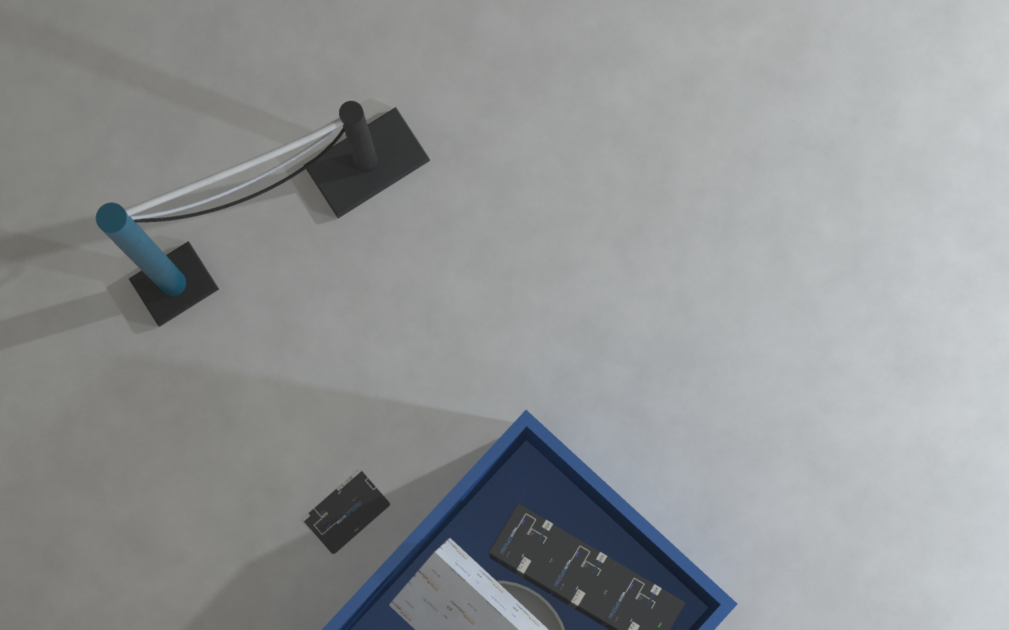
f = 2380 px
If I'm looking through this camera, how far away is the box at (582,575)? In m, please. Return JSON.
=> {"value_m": 2.48}
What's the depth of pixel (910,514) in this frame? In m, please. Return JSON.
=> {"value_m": 2.65}
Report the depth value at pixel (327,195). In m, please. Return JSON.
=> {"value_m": 2.70}
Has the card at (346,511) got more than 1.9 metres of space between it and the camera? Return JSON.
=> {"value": true}
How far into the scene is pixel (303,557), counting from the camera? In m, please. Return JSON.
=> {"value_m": 2.65}
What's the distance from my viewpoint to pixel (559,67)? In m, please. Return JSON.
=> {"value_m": 2.73}
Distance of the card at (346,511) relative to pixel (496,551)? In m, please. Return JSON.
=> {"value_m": 0.24}
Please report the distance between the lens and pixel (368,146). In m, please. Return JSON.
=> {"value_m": 2.58}
